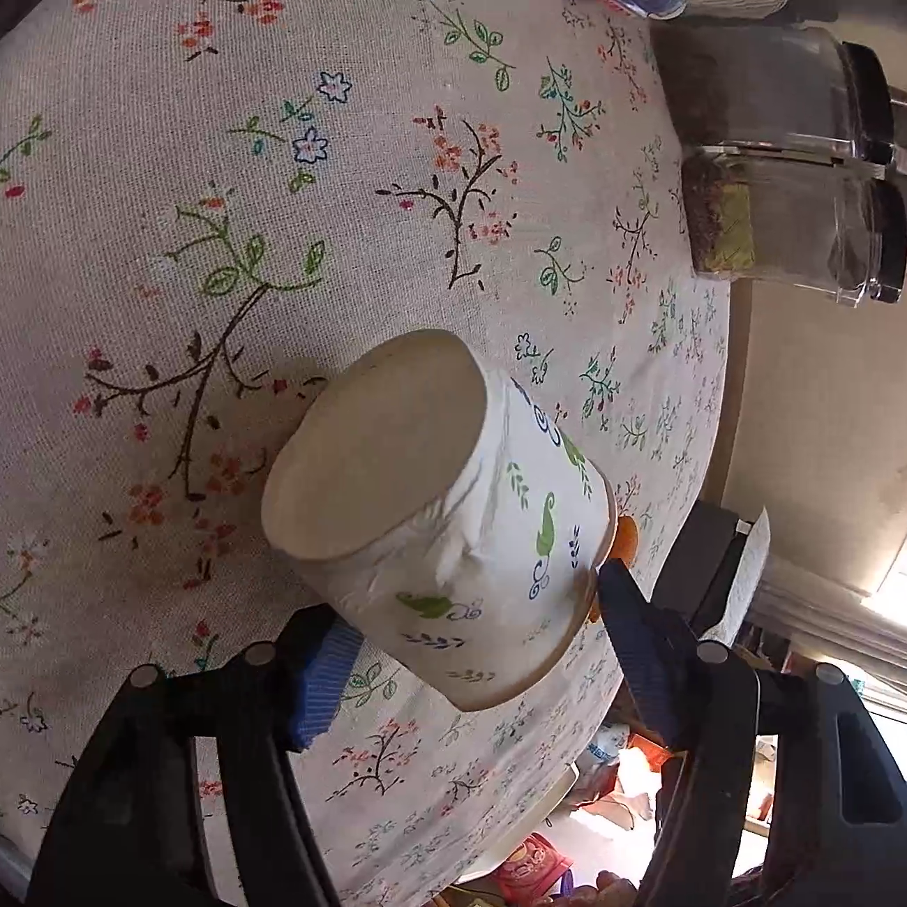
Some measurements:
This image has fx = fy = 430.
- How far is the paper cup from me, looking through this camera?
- I'd estimate 6.7 cm.
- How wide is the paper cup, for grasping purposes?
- Probably around 6.0 cm.
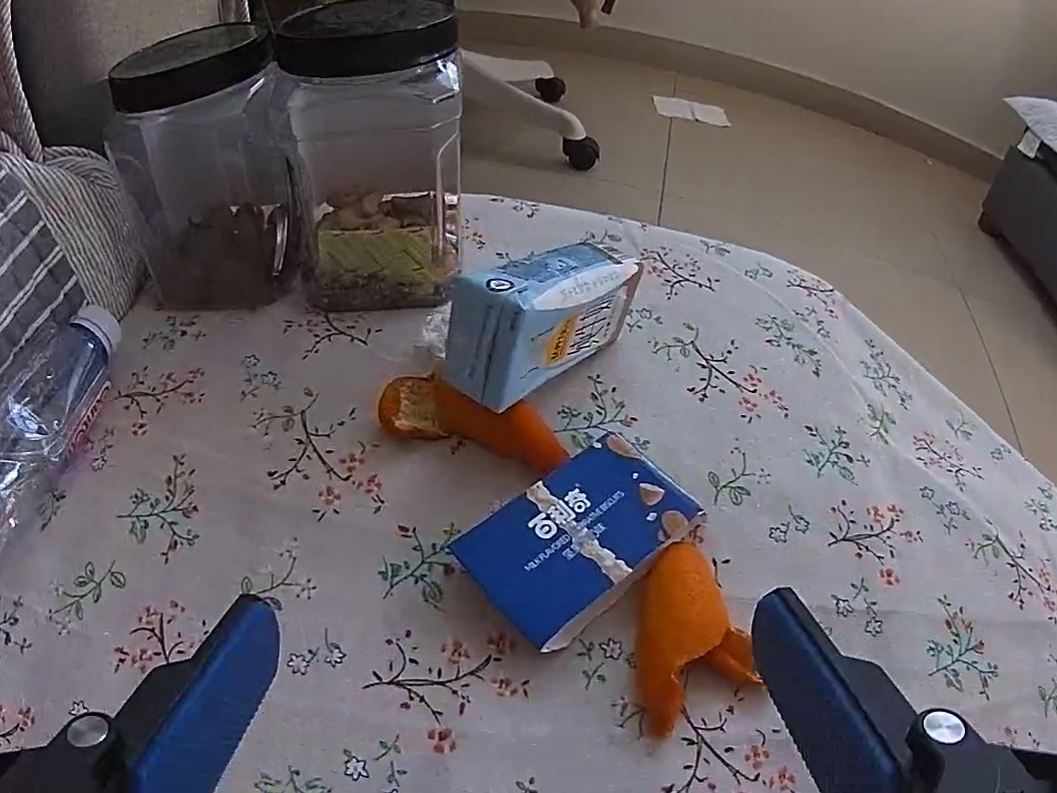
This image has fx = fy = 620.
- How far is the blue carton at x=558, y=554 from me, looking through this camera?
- I'd estimate 23.8 cm.
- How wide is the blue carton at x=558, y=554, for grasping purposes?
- Probably around 5.6 cm.
